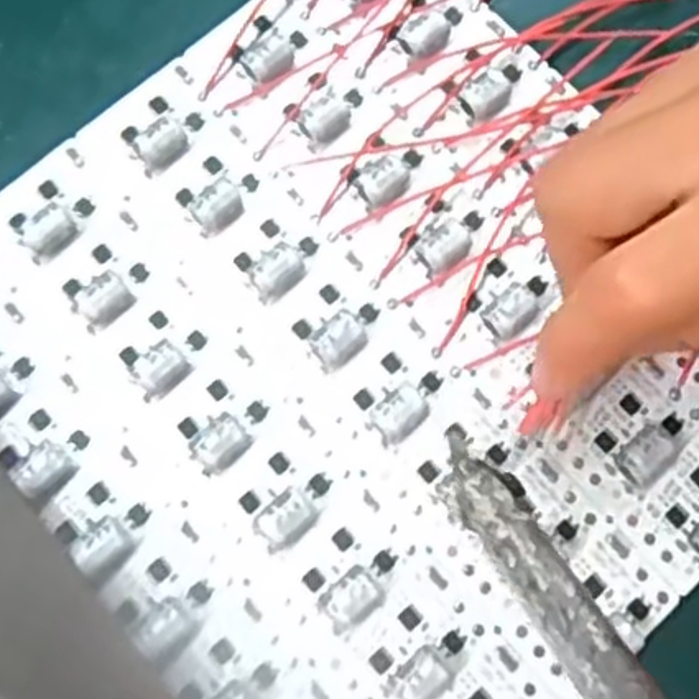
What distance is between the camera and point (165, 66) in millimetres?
299

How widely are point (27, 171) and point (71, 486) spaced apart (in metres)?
0.089

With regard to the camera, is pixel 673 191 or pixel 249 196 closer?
pixel 673 191

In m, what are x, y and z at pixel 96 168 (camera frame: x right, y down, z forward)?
(-0.073, -0.052, 0.293)

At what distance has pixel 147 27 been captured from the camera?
0.994 feet

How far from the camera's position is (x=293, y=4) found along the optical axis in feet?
0.993

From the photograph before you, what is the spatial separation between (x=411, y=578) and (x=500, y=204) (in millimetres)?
104

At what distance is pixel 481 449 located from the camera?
279 mm

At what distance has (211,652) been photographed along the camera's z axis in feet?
0.888

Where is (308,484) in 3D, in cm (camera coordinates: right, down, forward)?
(-1.1, 3.4, 27.8)

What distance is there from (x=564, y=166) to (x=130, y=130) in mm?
132

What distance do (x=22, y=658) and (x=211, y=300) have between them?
0.323ft

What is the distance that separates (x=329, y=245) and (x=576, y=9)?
10.2 centimetres

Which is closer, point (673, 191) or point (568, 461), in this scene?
point (673, 191)

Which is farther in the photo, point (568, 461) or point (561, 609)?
point (568, 461)

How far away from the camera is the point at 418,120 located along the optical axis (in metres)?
0.296

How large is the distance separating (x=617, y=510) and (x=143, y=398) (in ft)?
0.421

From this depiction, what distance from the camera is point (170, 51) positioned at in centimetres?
30.1

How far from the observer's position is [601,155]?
225 millimetres

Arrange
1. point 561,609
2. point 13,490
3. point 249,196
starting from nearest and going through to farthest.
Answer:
point 561,609, point 13,490, point 249,196

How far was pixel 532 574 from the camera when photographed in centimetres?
21.7

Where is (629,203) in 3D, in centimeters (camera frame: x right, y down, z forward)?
(6.1, -3.2, 22.4)

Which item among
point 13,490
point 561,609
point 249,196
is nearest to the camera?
point 561,609
